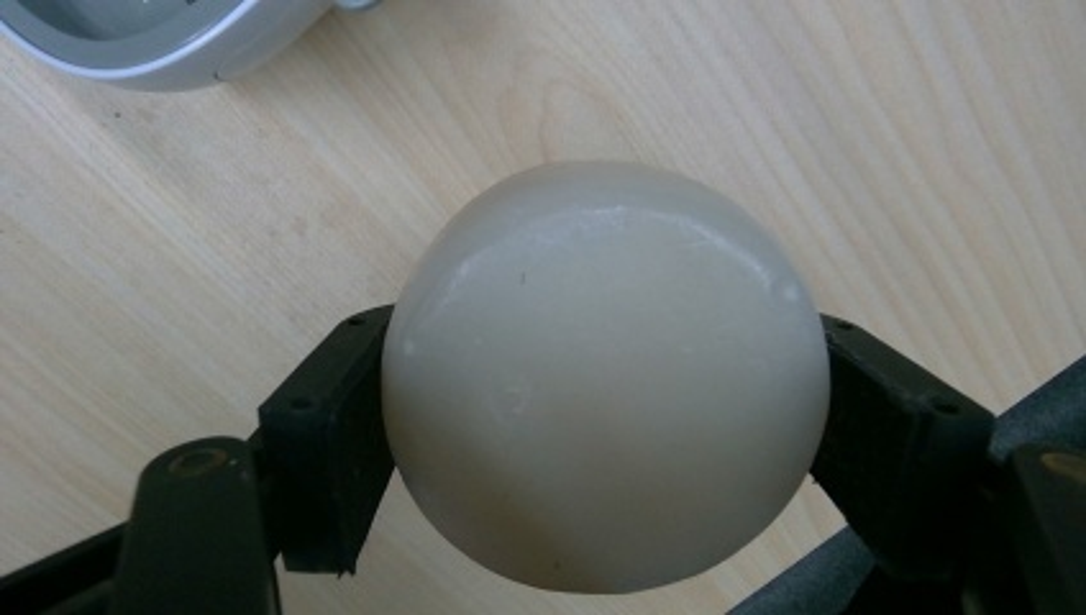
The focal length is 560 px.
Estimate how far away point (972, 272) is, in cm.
20.8
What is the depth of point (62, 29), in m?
0.112
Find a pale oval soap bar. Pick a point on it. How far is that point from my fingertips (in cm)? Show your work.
Where the fingertips would meet: pixel (585, 350), depth ≈ 11.2 cm
Pale oval soap bar: pixel (605, 388), depth ≈ 7.5 cm
Ahead = object depth - fingertip depth = 7.5 - 11.2 = -3.7 cm
Right of the fingertips ≈ 0.0 cm
Down from the fingertips ≈ 0.2 cm
Straight-line distance = sqrt(ahead^2 + right^2 + down^2) = sqrt((-3.7)^2 + 0.0^2 + 0.2^2) = 3.7 cm
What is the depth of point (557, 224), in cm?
7.0
